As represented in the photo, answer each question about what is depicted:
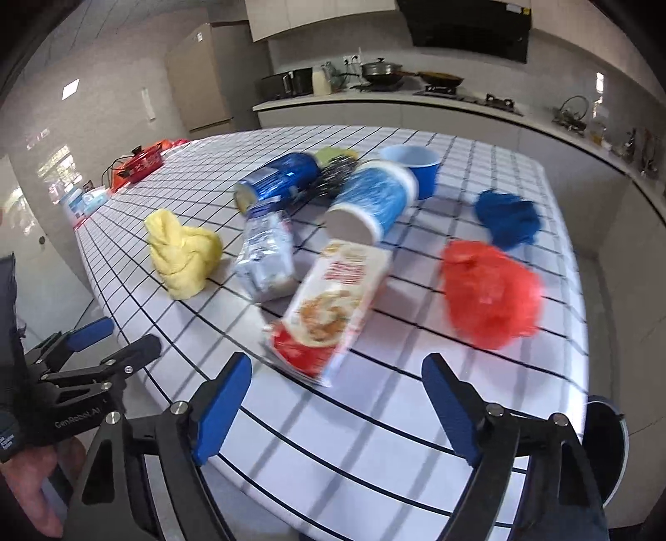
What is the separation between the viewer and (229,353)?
18.3 centimetres

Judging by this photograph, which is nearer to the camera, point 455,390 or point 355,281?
point 455,390

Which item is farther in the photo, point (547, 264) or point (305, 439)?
point (547, 264)

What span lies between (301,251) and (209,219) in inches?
7.00

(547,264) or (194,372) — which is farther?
(547,264)

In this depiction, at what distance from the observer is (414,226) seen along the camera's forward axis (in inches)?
9.99

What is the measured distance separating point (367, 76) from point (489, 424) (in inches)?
80.18

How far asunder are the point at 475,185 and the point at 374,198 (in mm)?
203

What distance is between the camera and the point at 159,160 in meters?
0.706

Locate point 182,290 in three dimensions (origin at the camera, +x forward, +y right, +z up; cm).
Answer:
(21.3, -14.6, -0.3)

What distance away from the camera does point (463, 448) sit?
6.2 centimetres

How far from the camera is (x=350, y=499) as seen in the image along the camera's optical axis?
0.108 m

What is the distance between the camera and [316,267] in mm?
186

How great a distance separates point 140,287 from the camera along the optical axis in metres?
0.254

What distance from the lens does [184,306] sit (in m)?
0.223

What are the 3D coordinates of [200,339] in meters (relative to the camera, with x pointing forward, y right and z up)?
(0.194, -0.116, -0.045)

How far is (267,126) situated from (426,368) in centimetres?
232.4

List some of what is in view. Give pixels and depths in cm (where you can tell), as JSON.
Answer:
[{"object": "dark scouring ball", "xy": [337, 175], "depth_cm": 28.4}, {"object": "red bag", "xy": [491, 296], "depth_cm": 12.4}, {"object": "blue bowl", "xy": [412, 167], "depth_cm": 25.2}, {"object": "black bin", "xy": [604, 450]}, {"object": "red-and-white carton", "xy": [333, 308], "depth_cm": 16.3}, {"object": "blue cloth", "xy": [508, 221], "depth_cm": 19.0}]
